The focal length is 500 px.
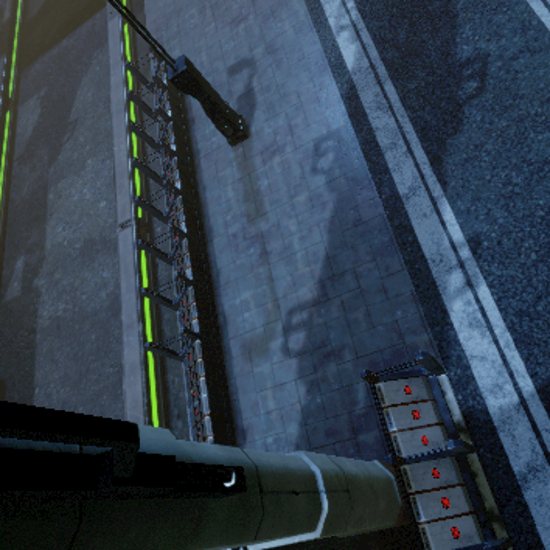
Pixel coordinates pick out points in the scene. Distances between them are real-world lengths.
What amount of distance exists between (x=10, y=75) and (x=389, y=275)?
2100 cm

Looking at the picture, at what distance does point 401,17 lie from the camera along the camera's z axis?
1108 centimetres

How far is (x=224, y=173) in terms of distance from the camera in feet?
39.3

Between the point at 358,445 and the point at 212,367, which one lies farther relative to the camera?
the point at 212,367

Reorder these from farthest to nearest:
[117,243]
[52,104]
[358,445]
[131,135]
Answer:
[52,104]
[131,135]
[117,243]
[358,445]

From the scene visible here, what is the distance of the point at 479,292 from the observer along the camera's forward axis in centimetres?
828

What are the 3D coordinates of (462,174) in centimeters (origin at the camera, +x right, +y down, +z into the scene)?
(336, -183, 912)

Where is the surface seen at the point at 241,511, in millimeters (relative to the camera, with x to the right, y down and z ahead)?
(-242, 1638, 3479)

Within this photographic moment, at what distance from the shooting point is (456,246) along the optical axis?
28.6ft

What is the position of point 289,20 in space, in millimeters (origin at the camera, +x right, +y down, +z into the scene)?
(352, -6627, 12820)

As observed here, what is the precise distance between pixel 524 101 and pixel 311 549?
320 inches

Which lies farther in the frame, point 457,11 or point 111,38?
point 111,38

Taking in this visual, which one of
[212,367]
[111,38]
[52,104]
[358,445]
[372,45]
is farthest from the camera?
[52,104]

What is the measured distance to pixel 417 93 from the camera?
401 inches

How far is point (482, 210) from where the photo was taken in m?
8.73

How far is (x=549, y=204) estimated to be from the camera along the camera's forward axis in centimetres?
825

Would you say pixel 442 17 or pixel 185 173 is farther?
pixel 185 173

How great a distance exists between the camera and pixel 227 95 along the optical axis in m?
12.9

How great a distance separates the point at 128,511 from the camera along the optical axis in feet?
8.16

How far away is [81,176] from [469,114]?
1265cm

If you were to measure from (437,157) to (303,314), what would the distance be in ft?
12.8

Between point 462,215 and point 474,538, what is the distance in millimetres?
5022

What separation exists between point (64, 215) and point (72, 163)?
2131mm
